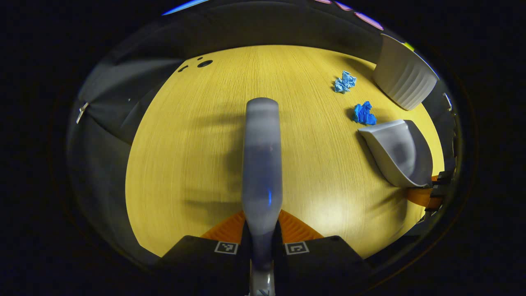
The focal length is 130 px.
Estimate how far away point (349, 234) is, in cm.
12.8
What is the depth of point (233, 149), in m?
0.190
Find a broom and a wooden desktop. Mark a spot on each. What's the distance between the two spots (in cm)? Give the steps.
Broom: pixel (261, 156), depth ≈ 10.8 cm
Wooden desktop: pixel (197, 135), depth ≈ 20.4 cm
Difference across the image ≈ 11.6 cm
Depth difference = 20.4 - 10.8 = 9.6 cm
Total distance = √(difference across the image² + depth difference²) = √(11.6² + 9.6²) = 15.1 cm
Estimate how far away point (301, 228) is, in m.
0.090
